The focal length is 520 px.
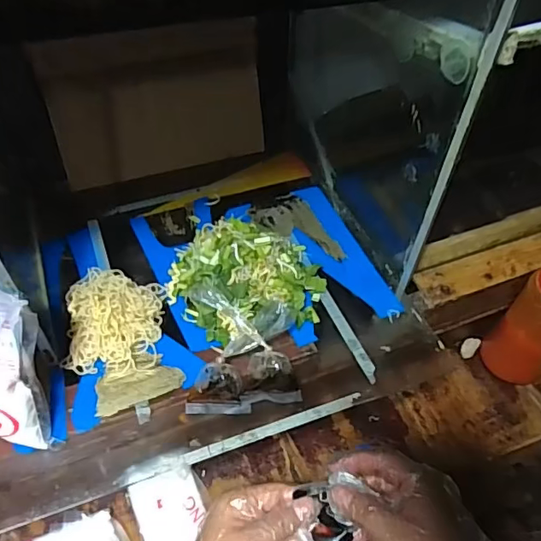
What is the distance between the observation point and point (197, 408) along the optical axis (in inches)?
18.38

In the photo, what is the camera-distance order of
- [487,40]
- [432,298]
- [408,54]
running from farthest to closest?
[432,298] > [408,54] > [487,40]

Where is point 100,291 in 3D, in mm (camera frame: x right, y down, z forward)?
(-173, 22, 525)

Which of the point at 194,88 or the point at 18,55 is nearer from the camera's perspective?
the point at 18,55

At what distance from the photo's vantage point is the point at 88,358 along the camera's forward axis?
499 mm

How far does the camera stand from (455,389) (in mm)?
655

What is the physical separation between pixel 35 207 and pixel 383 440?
0.507 m

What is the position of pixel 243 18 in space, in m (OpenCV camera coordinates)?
(-0.033, -0.299, 0.633)

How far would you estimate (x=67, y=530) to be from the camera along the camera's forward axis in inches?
19.73

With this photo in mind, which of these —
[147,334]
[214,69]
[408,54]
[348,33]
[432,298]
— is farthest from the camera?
[348,33]

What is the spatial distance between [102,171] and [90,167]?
0.052 ft

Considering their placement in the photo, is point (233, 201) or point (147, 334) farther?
point (233, 201)

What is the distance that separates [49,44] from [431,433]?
2.028 ft

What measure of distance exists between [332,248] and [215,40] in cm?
28.9

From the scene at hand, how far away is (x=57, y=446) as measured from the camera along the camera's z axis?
45.1 centimetres

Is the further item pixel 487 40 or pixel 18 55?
pixel 18 55

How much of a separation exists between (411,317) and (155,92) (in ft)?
1.354

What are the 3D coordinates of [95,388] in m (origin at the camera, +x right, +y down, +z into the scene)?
(-0.167, 0.112, 0.487)

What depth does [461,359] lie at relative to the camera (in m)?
0.680

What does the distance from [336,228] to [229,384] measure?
261 mm

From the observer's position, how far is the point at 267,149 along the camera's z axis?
75.2 cm

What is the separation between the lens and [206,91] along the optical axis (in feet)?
2.233

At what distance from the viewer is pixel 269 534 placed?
1.242ft
